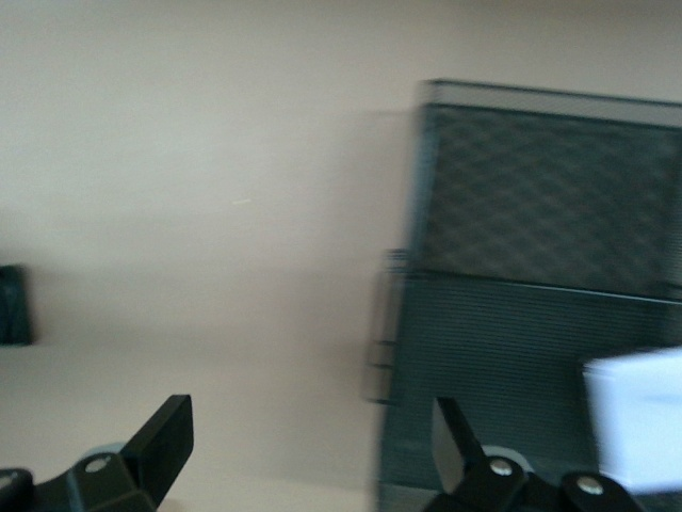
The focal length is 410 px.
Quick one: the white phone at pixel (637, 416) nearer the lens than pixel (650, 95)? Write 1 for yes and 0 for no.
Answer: 1
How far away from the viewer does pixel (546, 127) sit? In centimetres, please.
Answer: 36.7
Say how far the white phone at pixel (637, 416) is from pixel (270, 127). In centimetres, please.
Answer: 35.9
